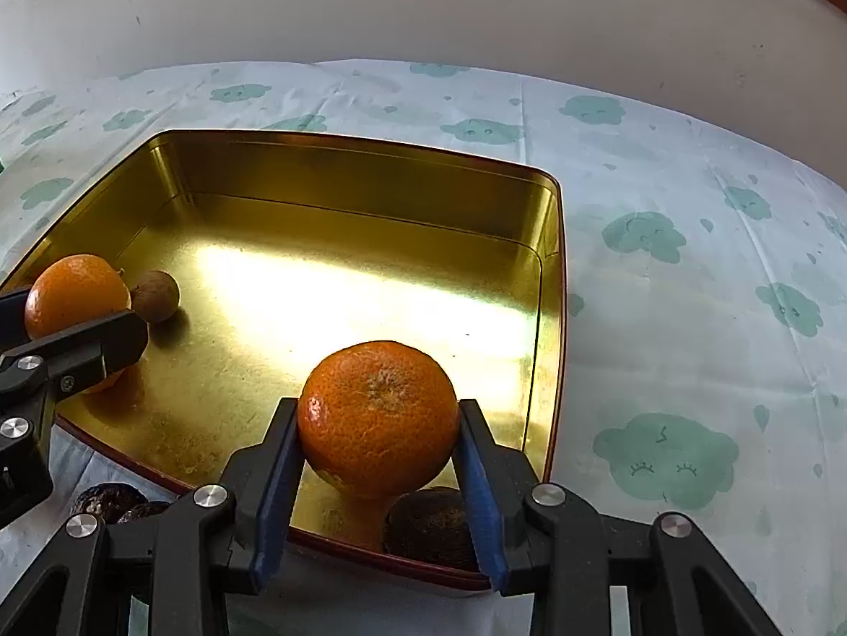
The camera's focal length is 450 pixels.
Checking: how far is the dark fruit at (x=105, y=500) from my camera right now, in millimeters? 121 millimeters
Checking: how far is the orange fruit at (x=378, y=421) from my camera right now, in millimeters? 97 millimeters
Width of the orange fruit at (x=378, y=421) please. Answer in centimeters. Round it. 4 centimeters
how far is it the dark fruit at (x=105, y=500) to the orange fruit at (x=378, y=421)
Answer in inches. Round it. 4 inches
